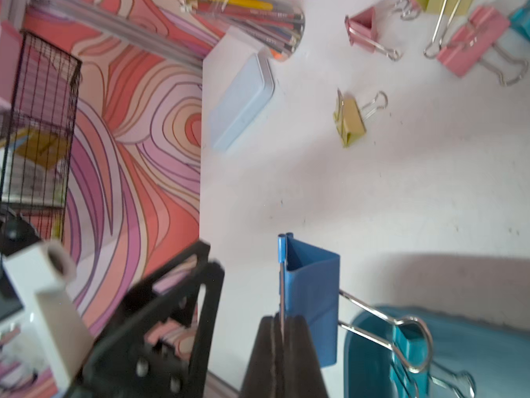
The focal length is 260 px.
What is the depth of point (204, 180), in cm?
64.8
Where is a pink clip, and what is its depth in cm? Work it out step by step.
Position in the image: (477, 35)
Opposite edges: (459, 28), (521, 79)
Span in pixels = sqrt((521 - 459)**2 + (79 - 28)**2) = 80 px
Actual span ~ 7.0 cm
Distance from the camera = focal length * actual span / span in pixels = 260 * 7.0 / 80 = 22.8 cm
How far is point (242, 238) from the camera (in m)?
0.496
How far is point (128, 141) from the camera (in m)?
0.634
